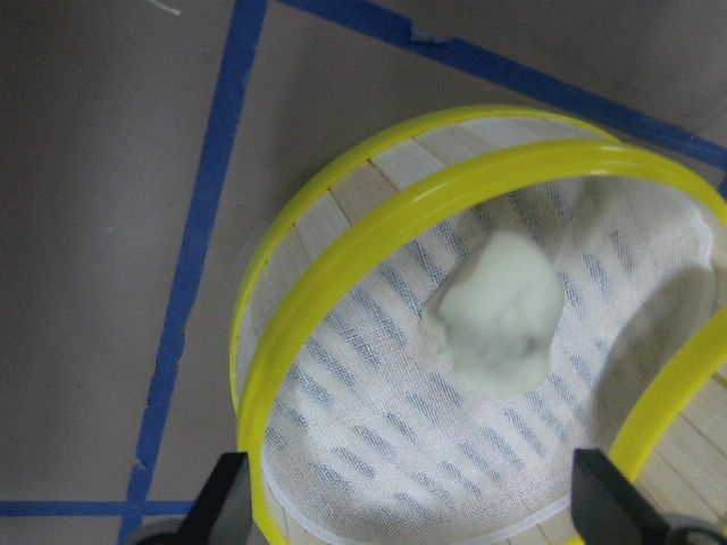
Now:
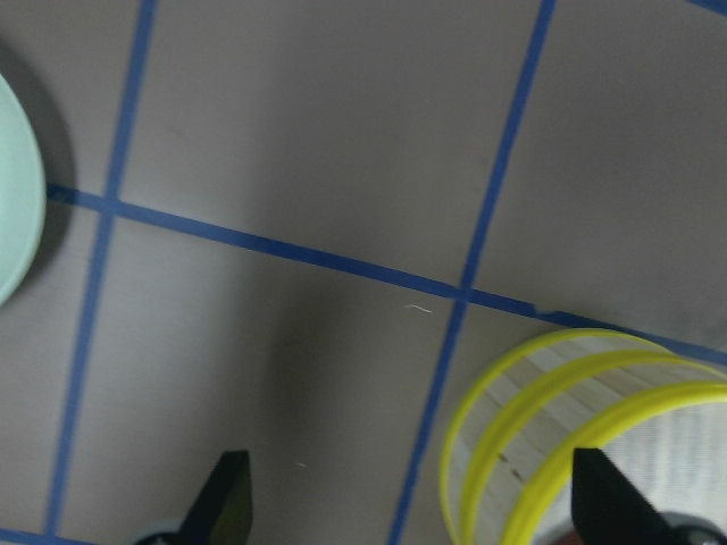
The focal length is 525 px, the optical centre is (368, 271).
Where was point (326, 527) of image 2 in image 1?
[24, 434]
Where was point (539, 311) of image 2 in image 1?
[421, 37]
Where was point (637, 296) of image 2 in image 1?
[604, 25]
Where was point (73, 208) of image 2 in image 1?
out of view
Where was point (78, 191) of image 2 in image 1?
out of view
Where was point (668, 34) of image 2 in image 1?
out of view
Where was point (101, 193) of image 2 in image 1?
out of view
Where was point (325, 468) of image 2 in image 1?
out of view
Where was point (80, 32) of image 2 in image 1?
out of view
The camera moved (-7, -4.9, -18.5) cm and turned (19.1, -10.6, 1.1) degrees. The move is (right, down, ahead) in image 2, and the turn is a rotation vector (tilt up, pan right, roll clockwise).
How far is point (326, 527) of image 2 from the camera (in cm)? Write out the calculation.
In image 1: (24, 434)
Lens distortion: small
Corrected for the turn = (24, 434) rotated by (-19.1, 10.6, -1.1) degrees = (110, 632)
Parallax in x = 110 - 326 = -216 px
Pixels from centre = 110 - 368 = -258 px
Depth = (focal length * move right - pixels from centre * move ahead) / parallax = (525 * (-7) - (-258) * (-18.5)) / (-216) = (-3675 - 4773) / (-216) = -8448 / (-216) = 39.1 cm
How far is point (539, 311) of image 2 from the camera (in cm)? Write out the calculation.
In image 1: (421, 37)
Lens distortion: small
Corrected for the turn = (421, 37) rotated by (-19.1, 10.6, -1.1) degrees = (511, 220)
Parallax in y = 220 - 311 = -91 px
Pixels from centre = 220 - 271 = -51 px
Depth = (focal length * move down - pixels from centre * move ahead) / parallax = (525 * (-4.9) - (-51) * (-18.5)) / (-91) = (-2572.5 - 943.5) / (-91) = -3516 / (-91) = 38.6 cm
